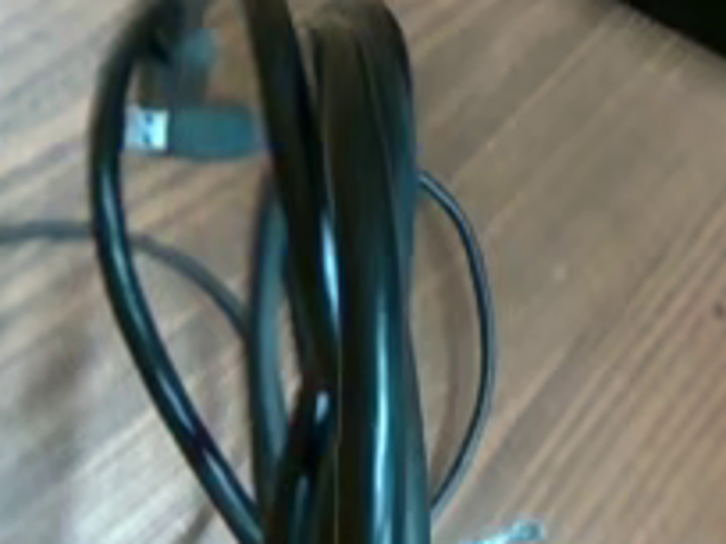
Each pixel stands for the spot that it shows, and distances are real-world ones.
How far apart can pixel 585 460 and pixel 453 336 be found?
0.070m

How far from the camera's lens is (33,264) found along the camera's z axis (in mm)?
315

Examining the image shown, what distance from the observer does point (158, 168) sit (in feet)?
1.096

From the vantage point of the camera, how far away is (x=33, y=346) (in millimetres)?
314

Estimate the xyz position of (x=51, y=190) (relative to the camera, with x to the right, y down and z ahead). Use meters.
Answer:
(-0.085, -0.023, 0.319)

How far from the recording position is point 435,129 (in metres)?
0.382

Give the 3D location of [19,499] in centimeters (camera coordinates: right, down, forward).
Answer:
(-9.0, 6.0, 31.1)

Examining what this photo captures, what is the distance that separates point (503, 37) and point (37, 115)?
0.537 feet

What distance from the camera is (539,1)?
0.406 meters

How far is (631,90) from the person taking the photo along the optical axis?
0.425 metres

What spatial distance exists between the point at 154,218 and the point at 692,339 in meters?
0.213

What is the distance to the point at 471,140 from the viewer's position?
388mm

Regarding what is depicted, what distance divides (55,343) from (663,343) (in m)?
0.223

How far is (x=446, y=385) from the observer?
1.239 ft

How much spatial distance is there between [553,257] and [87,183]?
0.165 meters

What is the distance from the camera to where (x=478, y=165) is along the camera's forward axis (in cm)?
38.9

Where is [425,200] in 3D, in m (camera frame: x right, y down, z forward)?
(0.021, -0.024, 0.378)
